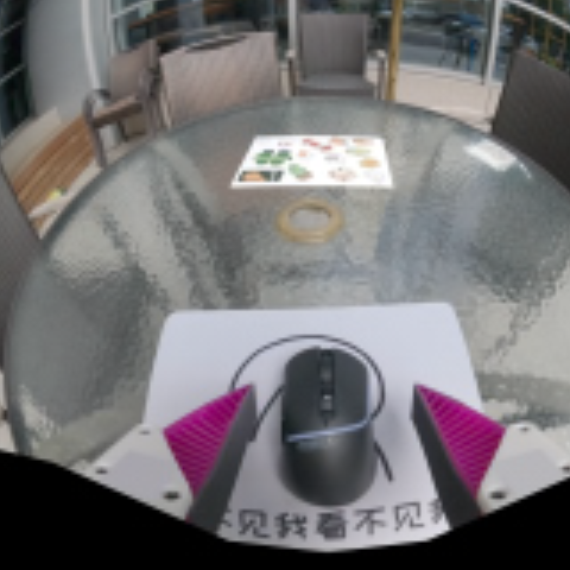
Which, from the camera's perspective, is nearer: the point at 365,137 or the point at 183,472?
the point at 183,472

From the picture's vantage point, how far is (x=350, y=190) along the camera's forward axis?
37.4 cm

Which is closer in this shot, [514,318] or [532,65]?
[514,318]

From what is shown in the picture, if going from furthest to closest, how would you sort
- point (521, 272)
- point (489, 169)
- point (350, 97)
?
point (350, 97), point (489, 169), point (521, 272)

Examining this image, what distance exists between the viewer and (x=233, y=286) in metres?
0.30

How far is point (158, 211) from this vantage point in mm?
397

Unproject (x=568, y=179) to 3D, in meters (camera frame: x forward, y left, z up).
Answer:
(0.684, -0.961, 0.358)

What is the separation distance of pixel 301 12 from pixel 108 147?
89.12 inches

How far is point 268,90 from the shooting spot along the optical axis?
113.3 centimetres

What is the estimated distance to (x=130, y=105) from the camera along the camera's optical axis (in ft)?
6.40

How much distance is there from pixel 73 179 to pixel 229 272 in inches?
117.84

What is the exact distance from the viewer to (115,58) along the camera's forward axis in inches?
75.98

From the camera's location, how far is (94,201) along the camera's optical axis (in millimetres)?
453

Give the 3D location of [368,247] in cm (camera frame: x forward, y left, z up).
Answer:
(31.1, -8.5, 3.8)

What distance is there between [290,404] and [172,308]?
162 millimetres

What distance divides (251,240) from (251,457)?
0.22 m

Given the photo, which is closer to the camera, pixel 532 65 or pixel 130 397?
pixel 130 397

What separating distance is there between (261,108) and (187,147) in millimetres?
200

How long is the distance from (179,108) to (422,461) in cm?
134.1

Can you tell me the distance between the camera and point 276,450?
0.655ft

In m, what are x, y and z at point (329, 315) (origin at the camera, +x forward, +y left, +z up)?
(0.265, -0.038, -0.026)

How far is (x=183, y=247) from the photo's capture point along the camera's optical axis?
34.4 cm

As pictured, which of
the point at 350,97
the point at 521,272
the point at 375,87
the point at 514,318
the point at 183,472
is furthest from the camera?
the point at 375,87
